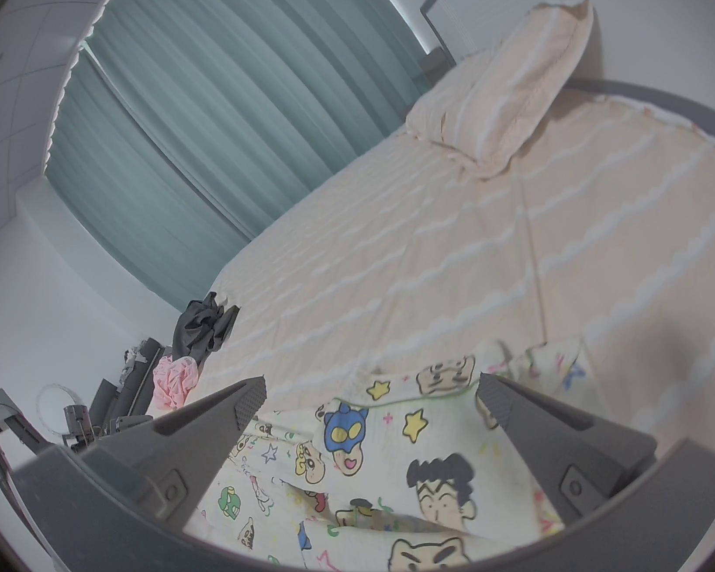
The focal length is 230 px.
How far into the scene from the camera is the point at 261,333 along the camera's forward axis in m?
0.453

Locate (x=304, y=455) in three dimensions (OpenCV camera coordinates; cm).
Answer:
(-5.0, 15.8, 18.2)

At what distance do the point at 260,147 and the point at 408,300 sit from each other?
1.523 m

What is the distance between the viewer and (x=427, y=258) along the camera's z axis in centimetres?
27.9

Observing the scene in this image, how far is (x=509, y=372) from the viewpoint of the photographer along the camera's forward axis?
0.134 metres

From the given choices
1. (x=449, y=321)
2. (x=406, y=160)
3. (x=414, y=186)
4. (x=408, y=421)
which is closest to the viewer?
(x=408, y=421)

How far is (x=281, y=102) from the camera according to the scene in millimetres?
1081

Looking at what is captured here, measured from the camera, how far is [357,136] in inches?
48.95

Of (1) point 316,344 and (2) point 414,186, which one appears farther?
(2) point 414,186

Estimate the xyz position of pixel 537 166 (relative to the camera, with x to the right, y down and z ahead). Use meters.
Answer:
(0.263, -0.171, 0.247)

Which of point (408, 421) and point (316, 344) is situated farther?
point (316, 344)

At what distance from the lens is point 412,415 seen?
0.157 meters

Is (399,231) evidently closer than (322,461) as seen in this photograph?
No

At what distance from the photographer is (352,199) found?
630 millimetres

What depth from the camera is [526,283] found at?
6.98 inches

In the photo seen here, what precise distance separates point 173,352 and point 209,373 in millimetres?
257

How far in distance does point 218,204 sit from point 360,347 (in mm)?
1765

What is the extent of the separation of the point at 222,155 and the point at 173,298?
1.736m

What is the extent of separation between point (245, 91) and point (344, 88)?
2.025ft

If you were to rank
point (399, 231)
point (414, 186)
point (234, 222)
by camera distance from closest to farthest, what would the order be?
point (399, 231) < point (414, 186) < point (234, 222)

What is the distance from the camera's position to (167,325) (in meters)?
2.095

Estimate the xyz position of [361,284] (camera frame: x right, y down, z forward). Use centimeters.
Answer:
(0.6, -0.2, 33.7)

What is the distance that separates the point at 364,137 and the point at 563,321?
1.475m
